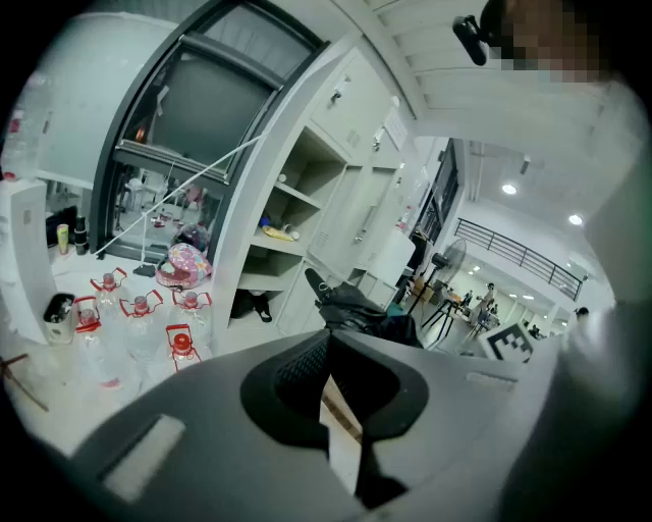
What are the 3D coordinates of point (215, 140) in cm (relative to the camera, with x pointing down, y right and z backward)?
(-83.4, -78.6, -77.2)

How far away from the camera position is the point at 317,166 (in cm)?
76.5

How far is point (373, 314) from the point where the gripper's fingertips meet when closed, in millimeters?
111

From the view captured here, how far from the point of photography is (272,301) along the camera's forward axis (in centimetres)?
81.4

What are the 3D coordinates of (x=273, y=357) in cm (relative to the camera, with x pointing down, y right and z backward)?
(5.0, -2.7, -6.8)

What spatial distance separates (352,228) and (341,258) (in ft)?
0.36

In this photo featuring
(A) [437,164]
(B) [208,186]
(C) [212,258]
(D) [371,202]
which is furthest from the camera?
(A) [437,164]

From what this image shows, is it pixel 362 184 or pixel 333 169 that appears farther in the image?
pixel 333 169

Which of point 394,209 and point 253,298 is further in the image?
point 394,209

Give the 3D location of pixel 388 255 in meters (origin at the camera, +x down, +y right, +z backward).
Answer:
(-0.028, 0.465, -1.126)

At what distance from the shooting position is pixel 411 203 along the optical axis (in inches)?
44.54

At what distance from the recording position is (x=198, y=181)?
29.16 inches

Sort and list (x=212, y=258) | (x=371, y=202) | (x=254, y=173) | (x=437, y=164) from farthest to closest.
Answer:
(x=437, y=164) → (x=212, y=258) → (x=254, y=173) → (x=371, y=202)

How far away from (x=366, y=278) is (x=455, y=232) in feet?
19.97

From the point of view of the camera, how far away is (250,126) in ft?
2.59

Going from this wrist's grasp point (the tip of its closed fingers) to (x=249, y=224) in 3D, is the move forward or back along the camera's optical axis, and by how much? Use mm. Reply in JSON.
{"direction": "forward", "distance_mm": 355}

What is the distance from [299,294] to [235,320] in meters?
0.33

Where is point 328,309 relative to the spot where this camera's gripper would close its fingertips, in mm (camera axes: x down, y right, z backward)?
(28, -7, -130)

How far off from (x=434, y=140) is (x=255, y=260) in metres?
2.95

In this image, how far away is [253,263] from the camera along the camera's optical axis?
2.633 ft

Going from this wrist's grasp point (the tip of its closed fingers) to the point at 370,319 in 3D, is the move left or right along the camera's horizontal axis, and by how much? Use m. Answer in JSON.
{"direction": "right", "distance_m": 0.052}

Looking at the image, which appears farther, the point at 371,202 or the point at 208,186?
the point at 208,186

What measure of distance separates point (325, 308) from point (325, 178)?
0.65 metres

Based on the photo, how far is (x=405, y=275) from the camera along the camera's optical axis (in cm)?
193.8

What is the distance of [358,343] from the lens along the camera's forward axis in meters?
0.09

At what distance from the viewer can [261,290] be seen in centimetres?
66.4

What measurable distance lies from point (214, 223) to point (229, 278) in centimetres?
83.9
